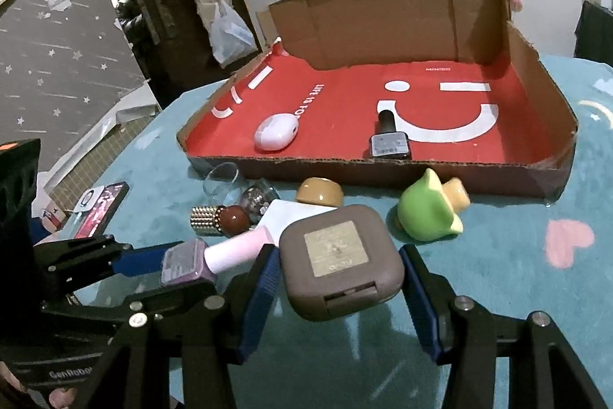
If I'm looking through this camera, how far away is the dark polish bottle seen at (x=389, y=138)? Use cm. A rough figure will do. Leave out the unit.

23

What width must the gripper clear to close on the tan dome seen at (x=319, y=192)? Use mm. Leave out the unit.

20

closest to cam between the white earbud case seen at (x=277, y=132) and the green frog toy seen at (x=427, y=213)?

green frog toy

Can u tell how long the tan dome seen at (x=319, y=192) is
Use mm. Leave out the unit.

34

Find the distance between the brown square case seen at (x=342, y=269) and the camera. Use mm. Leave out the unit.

102

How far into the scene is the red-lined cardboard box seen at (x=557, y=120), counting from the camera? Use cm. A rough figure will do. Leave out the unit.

15

